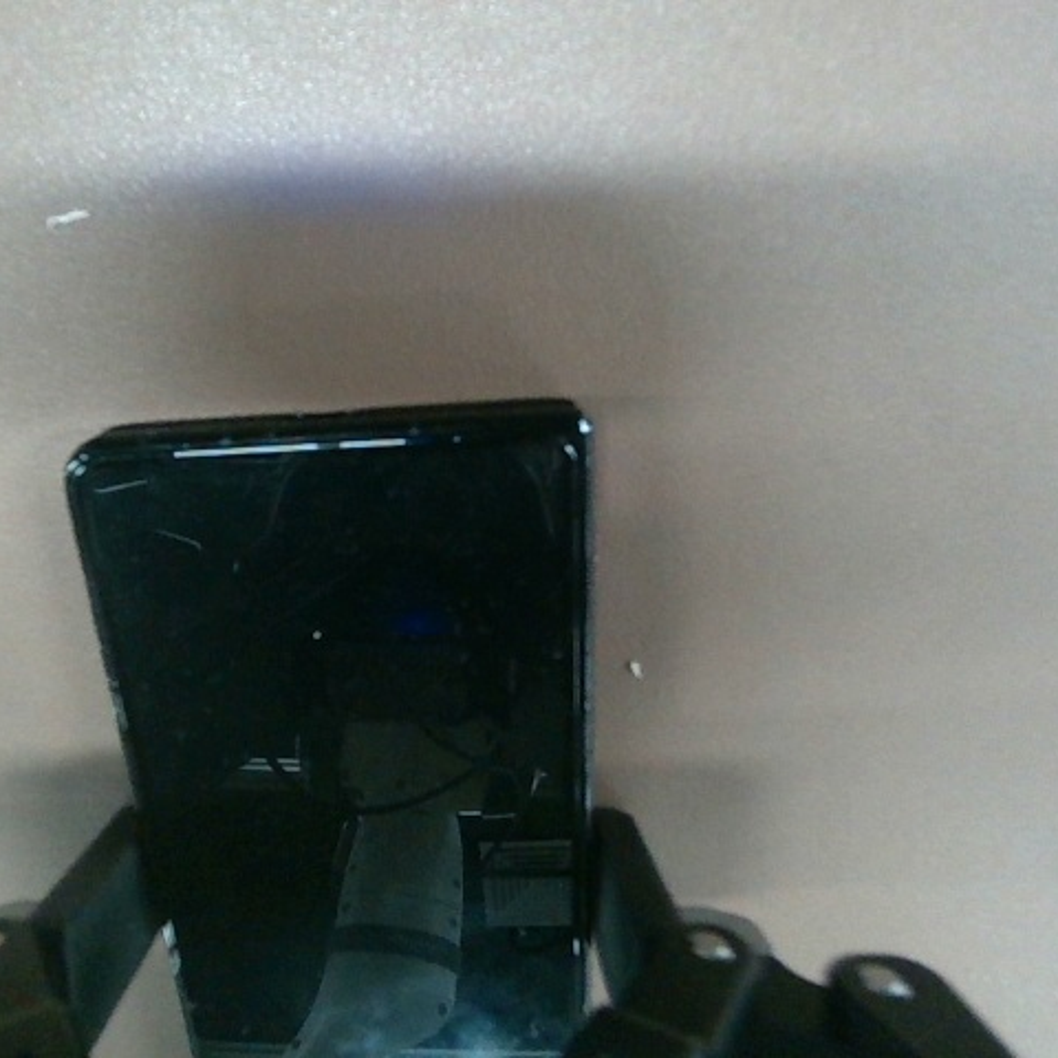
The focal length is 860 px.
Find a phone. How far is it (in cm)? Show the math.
Position in the image: (340, 600)
Edges: (123, 731), (588, 725)
Apparent span = √((588 - 123)² + (731 - 725)²) = 465 px
Physical span ≈ 7.0 cm
Distance from the camera = focal length × physical span / apparent span = 860 × 7.0 / 465 = 12.9 cm
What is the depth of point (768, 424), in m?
0.12
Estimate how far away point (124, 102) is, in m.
0.10
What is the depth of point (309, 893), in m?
0.14
